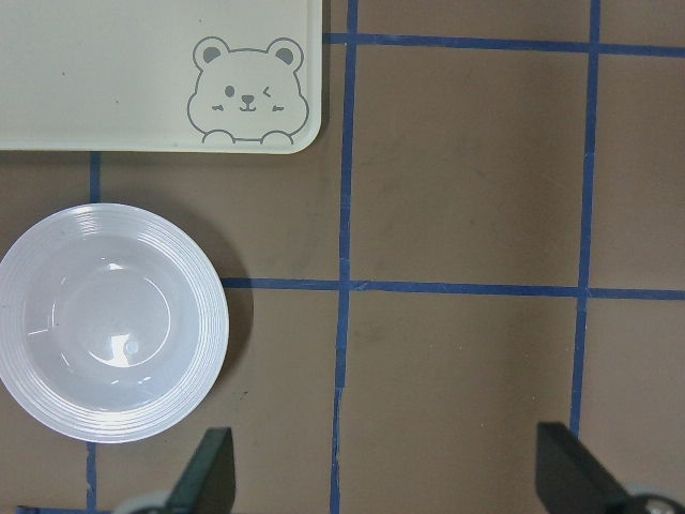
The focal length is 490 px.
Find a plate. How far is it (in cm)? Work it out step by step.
Pixel: (110, 322)
Opposite edges: (114, 205), (114, 442)
Size in pixels = 442 − 205 = 237 px
True size ≈ 22.5 cm
Distance from the camera = focal length × true size ÷ size in pixels = 490 × 22.5 ÷ 237 = 46.5 cm
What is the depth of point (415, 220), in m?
0.49
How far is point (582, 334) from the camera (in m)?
0.50
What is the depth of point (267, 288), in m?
0.49
